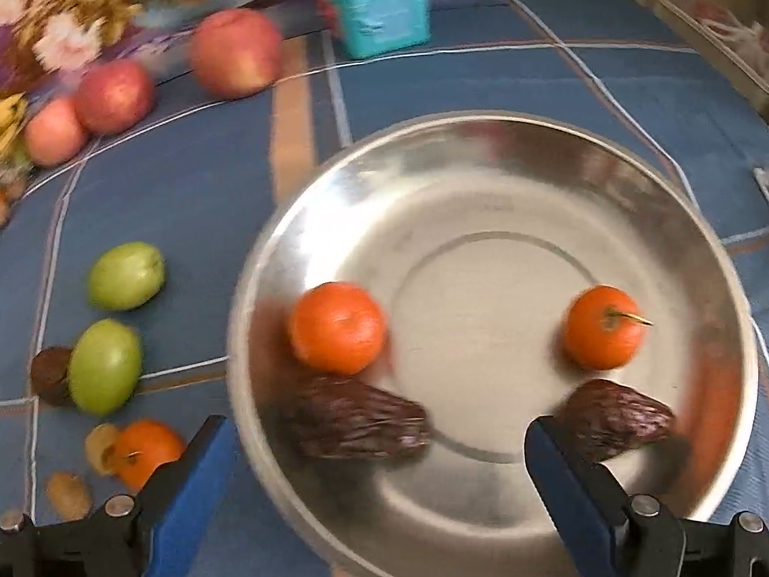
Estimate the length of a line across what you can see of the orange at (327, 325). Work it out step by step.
Actual size ≈ 4.0 cm
Edge pixels: (288, 319), (385, 335)
Size in the image = √((385 − 288)² + (335 − 319)²) = 98 px
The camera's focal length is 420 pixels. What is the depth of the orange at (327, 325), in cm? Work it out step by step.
Depth = focal length × actual size / size in the image = 420 × 4.0 / 98 = 17.1 cm
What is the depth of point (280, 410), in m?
0.16
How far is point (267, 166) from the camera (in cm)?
23.4
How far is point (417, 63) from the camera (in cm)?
27.3
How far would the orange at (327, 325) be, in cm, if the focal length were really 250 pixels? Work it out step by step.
Depth = focal length × actual size / size in the image = 250 × 4.0 / 98 = 10.2 cm
